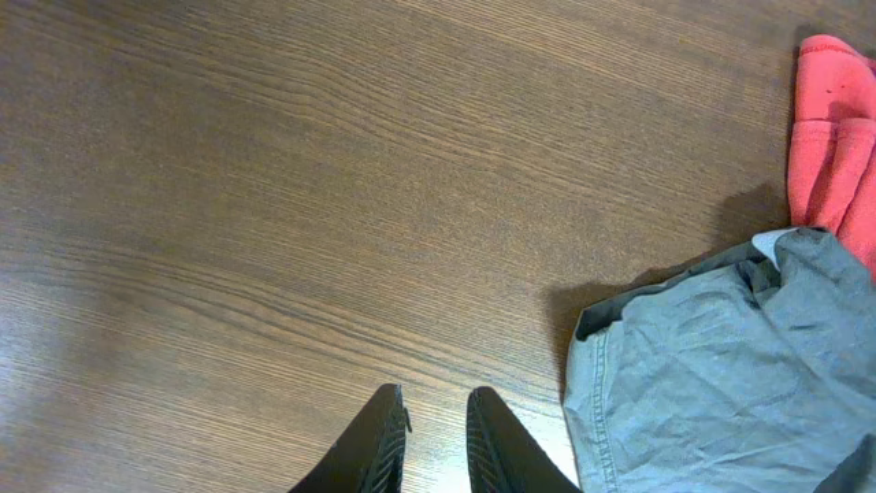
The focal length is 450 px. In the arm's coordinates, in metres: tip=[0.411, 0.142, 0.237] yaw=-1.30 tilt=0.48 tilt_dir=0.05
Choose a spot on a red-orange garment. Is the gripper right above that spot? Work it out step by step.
Red-orange garment: at (831, 165)
Where the gripper would land: (399, 302)
Offset right in the image ~ 0.350 m
Offset up in the image ~ 0.110 m
Image right, in the arm's axes = (cos(yaw), sin(yaw)) = (cos(-1.30), sin(-1.30)) = (0.267, -0.964)
Image up, in the arm's axes = (-sin(yaw), cos(yaw)) = (0.964, 0.267)
Move = offset right * image right + offset up * image up = 0.350 * (0.267, -0.964) + 0.110 * (0.964, 0.267) = (0.199, -0.308) m
Target = tip + move = (0.411, 0.142) + (0.199, -0.308) = (0.610, -0.166) m
Distance to move = sqrt(0.199**2 + (-0.308)**2) = 0.367 m
Lined up (within 0.02 m)? 0.367 >= 0.02, so no
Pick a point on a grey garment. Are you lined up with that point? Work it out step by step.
Grey garment: at (719, 403)
Where the gripper would land: (399, 302)
Offset right in the image ~ 0.260 m
Offset up in the image ~ -0.084 m
Image right, in the arm's axes = (cos(yaw), sin(yaw)) = (cos(-1.30), sin(-1.30)) = (0.267, -0.964)
Image up, in the arm's axes = (-sin(yaw), cos(yaw)) = (0.964, 0.267)
Move = offset right * image right + offset up * image up = 0.260 * (0.267, -0.964) + (-0.084) * (0.964, 0.267) = (-0.012, -0.273) m
Target = tip + move = (0.411, 0.142) + (-0.012, -0.273) = (0.399, -0.131) m
Distance to move = sqrt((-0.012)**2 + (-0.273)**2) = 0.273 m
Lined up (within 0.02 m)? 0.273 >= 0.02, so no
